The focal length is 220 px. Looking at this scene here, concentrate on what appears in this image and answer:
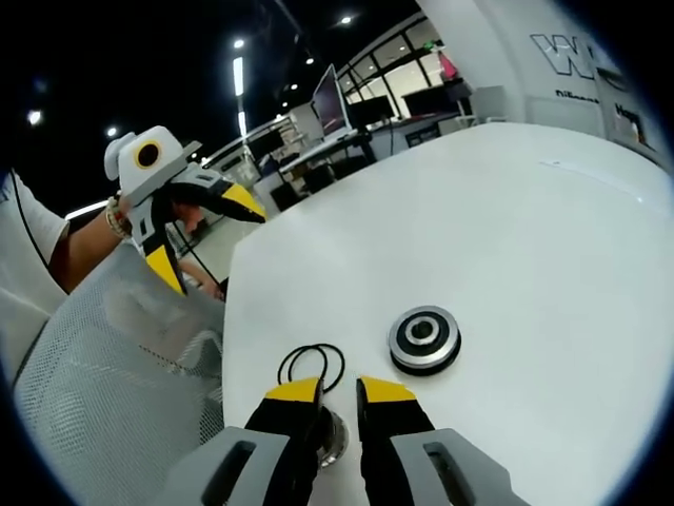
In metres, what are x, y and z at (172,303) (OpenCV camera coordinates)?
(-0.222, 0.049, 0.230)

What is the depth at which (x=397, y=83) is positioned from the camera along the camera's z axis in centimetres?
281.4

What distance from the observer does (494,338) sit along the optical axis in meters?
0.110

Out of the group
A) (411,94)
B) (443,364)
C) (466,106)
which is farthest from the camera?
(411,94)

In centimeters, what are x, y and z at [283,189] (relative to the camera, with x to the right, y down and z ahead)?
(-91.6, -124.6, 339.0)

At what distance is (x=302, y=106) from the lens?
3955 mm

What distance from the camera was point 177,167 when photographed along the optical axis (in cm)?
16.9

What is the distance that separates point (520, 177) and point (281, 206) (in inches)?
142.05

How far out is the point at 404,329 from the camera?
0.126m

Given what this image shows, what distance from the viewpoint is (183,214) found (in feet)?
0.666

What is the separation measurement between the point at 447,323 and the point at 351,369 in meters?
0.070

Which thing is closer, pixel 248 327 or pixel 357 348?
pixel 357 348

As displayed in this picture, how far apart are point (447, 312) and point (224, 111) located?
14.388 ft

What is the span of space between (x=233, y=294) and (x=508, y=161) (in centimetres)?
53.9

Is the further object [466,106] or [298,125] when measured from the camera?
[298,125]

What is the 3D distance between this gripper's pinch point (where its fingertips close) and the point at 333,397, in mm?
25

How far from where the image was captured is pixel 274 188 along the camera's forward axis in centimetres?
335.3

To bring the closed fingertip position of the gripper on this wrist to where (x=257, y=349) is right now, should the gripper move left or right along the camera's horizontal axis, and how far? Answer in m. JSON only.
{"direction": "left", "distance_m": 0.083}

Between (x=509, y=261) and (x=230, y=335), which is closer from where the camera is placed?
(x=509, y=261)

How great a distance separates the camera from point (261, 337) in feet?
0.662

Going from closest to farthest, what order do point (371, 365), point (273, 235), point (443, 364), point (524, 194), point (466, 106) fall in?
1. point (443, 364)
2. point (371, 365)
3. point (524, 194)
4. point (273, 235)
5. point (466, 106)

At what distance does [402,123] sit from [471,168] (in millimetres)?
1872

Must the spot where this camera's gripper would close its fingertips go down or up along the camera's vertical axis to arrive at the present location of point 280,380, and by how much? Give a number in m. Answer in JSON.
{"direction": "down", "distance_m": 0.027}

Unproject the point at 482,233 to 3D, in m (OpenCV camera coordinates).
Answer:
(0.143, -0.033, 0.190)

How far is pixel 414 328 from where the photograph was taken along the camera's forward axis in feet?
0.400

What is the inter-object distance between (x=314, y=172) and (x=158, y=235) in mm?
3421

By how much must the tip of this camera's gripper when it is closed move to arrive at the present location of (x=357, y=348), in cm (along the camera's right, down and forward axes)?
(0.8, -0.3, 2.7)
